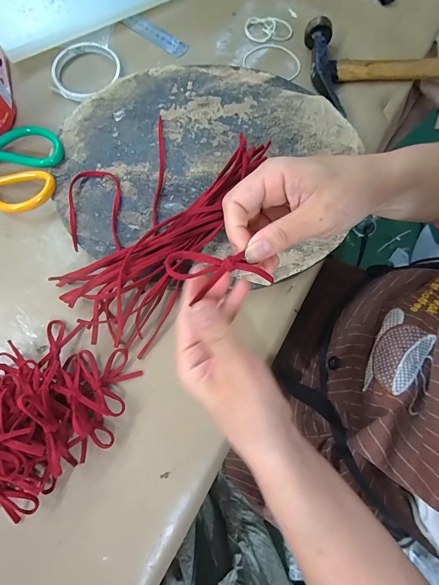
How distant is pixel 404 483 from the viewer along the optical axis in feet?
0.751

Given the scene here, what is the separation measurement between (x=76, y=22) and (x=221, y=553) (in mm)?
939

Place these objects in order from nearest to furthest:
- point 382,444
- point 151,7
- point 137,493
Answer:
point 382,444 → point 137,493 → point 151,7

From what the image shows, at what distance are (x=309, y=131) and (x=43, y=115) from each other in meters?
0.355

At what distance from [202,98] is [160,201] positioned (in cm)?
14.5

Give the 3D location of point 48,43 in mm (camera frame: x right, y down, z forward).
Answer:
(-218, -316, 394)

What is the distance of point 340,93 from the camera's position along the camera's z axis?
383 millimetres

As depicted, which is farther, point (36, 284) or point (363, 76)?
point (363, 76)

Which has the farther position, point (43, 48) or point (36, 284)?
point (43, 48)

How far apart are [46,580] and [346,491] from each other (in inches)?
10.50

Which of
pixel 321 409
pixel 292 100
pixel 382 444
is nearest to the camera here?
pixel 382 444

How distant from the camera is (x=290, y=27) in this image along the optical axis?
41.2 cm

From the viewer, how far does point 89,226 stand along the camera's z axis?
33.9 cm

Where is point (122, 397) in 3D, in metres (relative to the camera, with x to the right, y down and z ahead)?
(-0.096, 0.105, 0.309)

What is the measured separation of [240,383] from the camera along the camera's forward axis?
0.190 metres

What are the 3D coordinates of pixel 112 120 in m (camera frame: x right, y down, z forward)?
(-0.128, -0.206, 0.371)

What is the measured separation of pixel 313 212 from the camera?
0.204 metres

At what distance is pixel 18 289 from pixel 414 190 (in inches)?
15.23

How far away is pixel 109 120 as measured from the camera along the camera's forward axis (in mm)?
372

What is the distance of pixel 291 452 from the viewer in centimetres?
19.7

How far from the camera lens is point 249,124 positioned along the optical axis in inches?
14.50

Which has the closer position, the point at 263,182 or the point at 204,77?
the point at 263,182

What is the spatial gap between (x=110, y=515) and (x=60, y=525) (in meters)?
0.046
